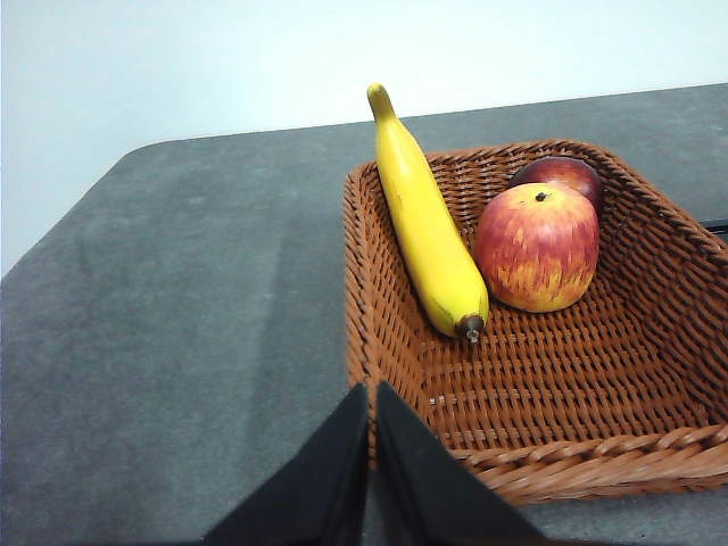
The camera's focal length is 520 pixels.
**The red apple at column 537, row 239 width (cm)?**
roughly 6.6 centimeters

